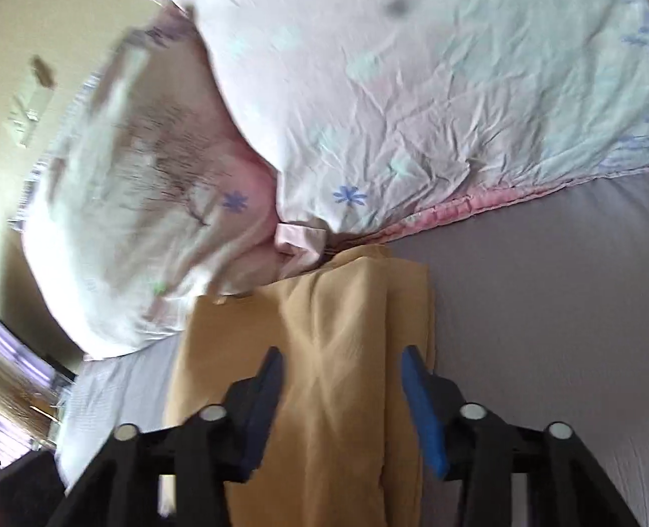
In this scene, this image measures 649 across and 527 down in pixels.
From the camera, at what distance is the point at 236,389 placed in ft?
0.30

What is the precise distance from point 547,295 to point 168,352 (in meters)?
0.41

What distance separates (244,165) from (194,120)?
0.228 ft

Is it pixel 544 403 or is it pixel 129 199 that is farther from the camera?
pixel 129 199

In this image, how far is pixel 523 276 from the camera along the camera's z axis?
0.19 m

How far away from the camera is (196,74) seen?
237mm

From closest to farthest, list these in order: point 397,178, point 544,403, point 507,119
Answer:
point 544,403, point 507,119, point 397,178

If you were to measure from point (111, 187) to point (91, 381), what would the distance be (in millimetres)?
444

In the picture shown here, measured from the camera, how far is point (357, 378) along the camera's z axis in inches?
5.87

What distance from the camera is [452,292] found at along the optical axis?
213 mm

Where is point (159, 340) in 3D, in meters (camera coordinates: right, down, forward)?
(-0.234, 0.105, 0.381)

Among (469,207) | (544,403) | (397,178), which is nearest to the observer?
(544,403)

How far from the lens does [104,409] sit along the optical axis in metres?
0.36

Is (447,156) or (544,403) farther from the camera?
(447,156)

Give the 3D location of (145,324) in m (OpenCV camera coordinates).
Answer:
(-0.233, 0.075, 0.344)

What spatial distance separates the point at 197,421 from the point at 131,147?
0.28 metres

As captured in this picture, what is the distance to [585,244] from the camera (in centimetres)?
17.1

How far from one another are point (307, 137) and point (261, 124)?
4.4 centimetres

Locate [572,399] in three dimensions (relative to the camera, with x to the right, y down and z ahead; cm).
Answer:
(13.8, 7.5, 11.7)

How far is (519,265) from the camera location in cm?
19.6

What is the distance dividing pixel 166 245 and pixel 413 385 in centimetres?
28.3

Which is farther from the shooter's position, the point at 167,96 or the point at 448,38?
the point at 167,96

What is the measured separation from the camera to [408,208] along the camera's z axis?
252mm
